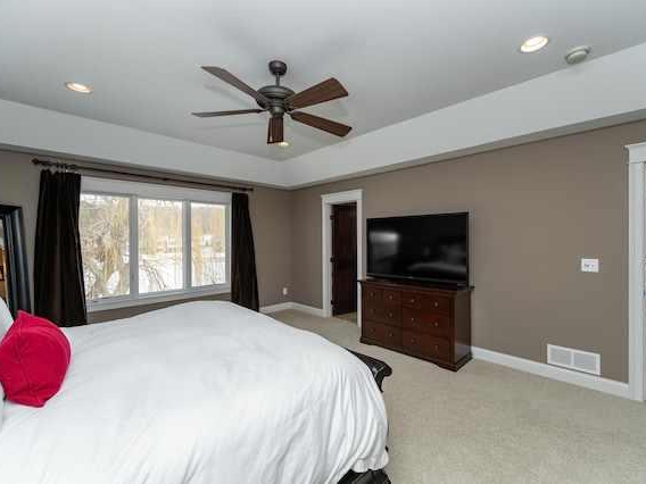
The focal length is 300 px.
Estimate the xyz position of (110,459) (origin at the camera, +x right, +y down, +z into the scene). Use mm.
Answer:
(-690, 709, 993)

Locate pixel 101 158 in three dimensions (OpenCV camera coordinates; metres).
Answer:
(-2.61, -0.99, 3.61)

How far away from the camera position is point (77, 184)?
3.66 m

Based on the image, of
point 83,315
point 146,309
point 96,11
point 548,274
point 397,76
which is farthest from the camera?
point 146,309

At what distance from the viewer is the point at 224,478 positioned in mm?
1119

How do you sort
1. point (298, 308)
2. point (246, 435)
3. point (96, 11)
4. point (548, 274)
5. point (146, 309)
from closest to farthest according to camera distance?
point (246, 435) < point (96, 11) < point (548, 274) < point (146, 309) < point (298, 308)

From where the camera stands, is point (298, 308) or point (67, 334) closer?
point (67, 334)

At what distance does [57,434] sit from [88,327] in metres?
1.43

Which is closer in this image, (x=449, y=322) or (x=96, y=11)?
(x=96, y=11)

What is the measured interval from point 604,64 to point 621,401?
2.74 metres

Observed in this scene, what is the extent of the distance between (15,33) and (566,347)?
5035 millimetres

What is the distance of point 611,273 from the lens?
8.63 ft

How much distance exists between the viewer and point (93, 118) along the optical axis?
3370mm

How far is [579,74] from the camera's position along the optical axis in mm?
2326

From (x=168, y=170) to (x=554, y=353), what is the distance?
16.6 ft

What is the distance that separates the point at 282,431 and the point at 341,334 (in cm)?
318

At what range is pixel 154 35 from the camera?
2.01 metres

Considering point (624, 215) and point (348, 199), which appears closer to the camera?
point (624, 215)

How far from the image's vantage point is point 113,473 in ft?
3.17

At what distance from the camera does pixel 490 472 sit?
1.79 metres

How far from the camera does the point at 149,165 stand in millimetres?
3944

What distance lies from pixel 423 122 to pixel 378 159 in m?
0.80

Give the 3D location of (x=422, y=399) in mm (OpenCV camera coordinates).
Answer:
(875, 1378, 2601)
